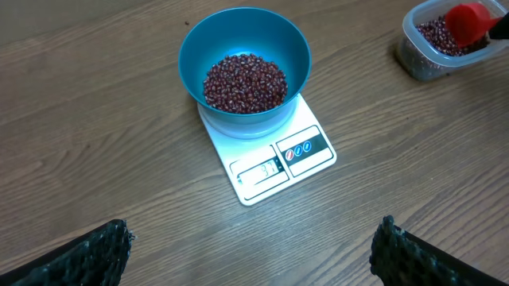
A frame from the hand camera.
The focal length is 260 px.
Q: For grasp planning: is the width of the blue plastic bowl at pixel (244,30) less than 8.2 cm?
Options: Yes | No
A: No
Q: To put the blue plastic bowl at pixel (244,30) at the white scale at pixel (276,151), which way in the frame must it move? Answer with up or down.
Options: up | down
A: down
